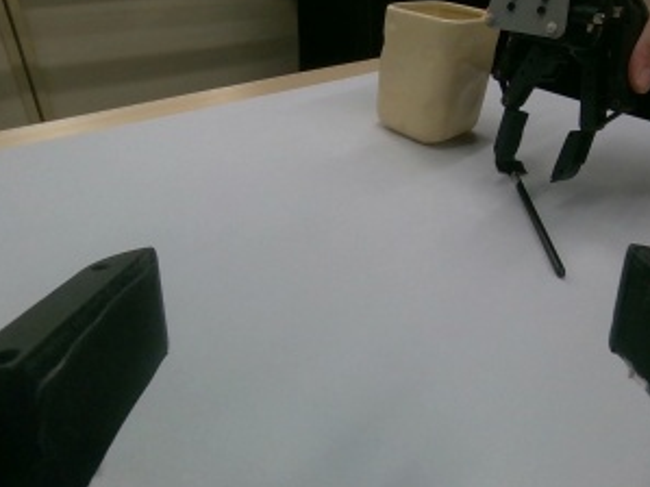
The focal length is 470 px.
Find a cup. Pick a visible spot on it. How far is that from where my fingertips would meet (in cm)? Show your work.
Where the fingertips would meet: at (385, 260), depth ~ 11.2 cm
Cup: at (435, 70), depth ~ 39.5 cm
Forward = object depth - fingertip depth = 39.5 - 11.2 = 28.3 cm
Right of the fingertips ~ 7.0 cm
Down from the fingertips ~ -14.3 cm
Straight-line distance = sqrt(forward**2 + right**2 + down**2) = sqrt(28.3**2 + 7.0**2 + (-14.3)**2) = 32.5 cm
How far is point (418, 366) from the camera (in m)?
0.226
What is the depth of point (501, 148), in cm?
37.1
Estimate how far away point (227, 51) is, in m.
1.648
